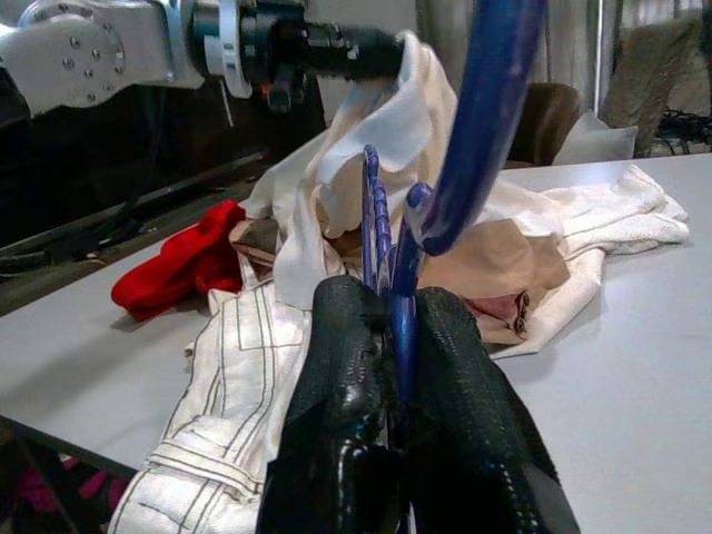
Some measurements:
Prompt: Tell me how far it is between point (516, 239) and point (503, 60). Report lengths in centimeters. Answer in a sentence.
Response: Going straight from point (516, 239) to point (503, 60) covers 25.9 centimeters.

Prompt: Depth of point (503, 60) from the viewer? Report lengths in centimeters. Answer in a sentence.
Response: The depth of point (503, 60) is 5.4 centimeters.

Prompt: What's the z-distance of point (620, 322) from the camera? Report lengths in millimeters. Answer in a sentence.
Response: Looking through the camera, point (620, 322) is about 300 millimeters away.

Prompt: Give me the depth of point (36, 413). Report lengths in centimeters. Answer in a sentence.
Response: Point (36, 413) has a depth from the camera of 34.0 centimeters.

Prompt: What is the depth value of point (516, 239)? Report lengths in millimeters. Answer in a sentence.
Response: Relative to the camera, point (516, 239) sits at a depth of 297 millimeters.

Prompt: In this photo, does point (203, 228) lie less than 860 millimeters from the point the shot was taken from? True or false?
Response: True

